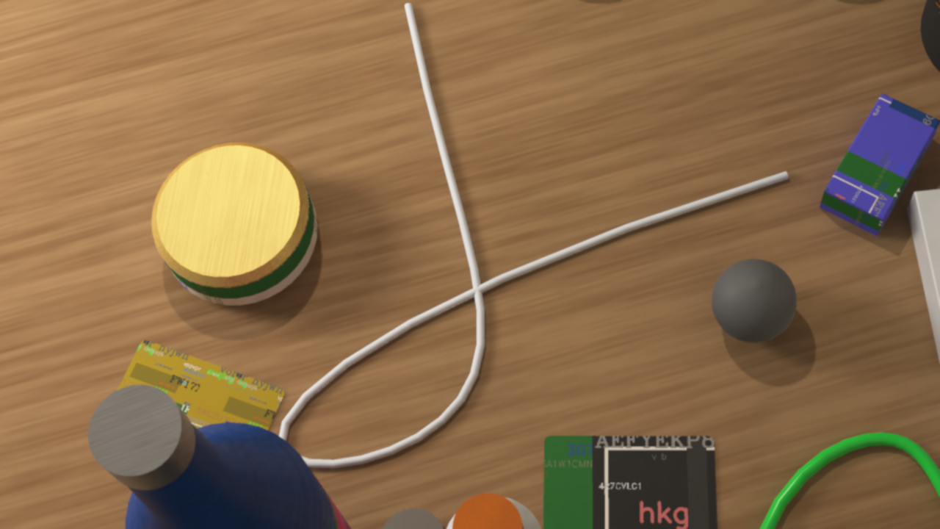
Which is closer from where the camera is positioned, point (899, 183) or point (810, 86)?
point (899, 183)

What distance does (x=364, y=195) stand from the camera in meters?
0.841

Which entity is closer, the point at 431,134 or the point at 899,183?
the point at 899,183

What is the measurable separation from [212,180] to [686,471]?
0.292 m

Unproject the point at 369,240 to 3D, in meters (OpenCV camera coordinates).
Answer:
(-0.055, -0.013, 0.829)

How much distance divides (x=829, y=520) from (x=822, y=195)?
170 mm

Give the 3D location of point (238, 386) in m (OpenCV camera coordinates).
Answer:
(-0.122, 0.064, 0.802)

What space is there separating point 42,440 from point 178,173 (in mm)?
158

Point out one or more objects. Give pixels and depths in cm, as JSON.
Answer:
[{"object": "box", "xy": [879, 164], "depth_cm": 79.6}]

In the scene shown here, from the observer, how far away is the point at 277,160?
81.4 cm

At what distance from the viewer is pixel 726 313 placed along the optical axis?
760 millimetres

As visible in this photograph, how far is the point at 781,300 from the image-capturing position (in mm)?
754

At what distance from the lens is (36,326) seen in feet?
2.714

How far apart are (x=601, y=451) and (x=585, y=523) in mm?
38

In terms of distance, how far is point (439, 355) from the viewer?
0.800 metres

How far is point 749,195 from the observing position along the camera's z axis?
0.820 metres

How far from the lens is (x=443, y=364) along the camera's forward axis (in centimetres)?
79.8
